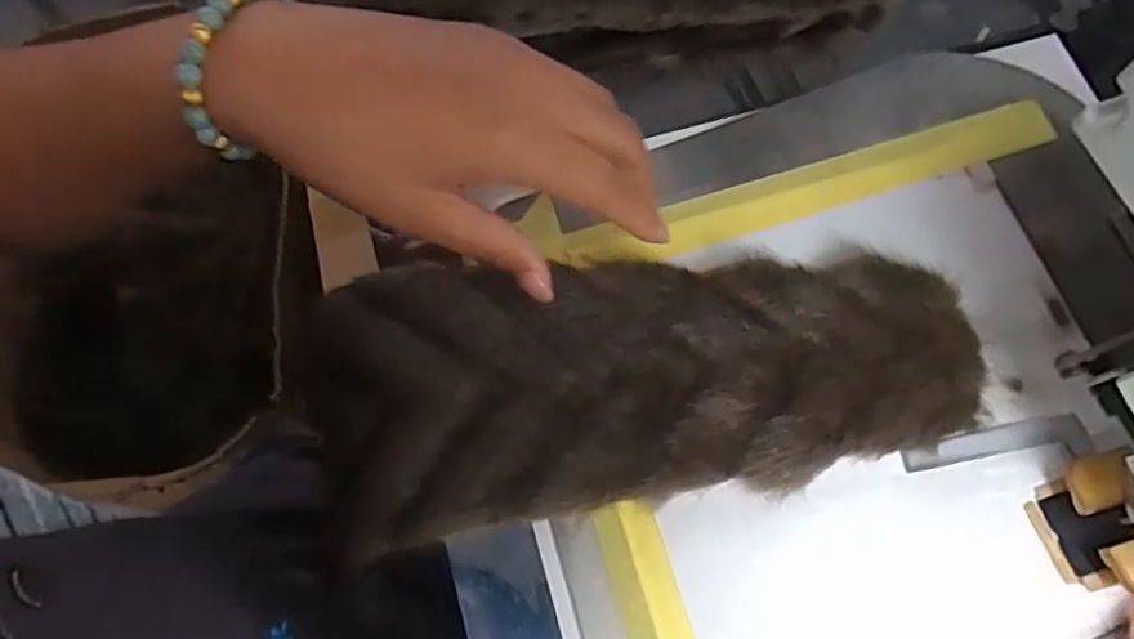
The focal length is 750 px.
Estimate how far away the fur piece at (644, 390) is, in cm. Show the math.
Edge pixels: (316, 425), (968, 317)
True size ~ 27.0 cm
Size in pixels = sqrt((968 - 316)**2 + (425 - 317)**2) = 661 px
Distance from the camera = focal length * true size / size in pixels = 750 * 27.0 / 661 = 30.6 cm
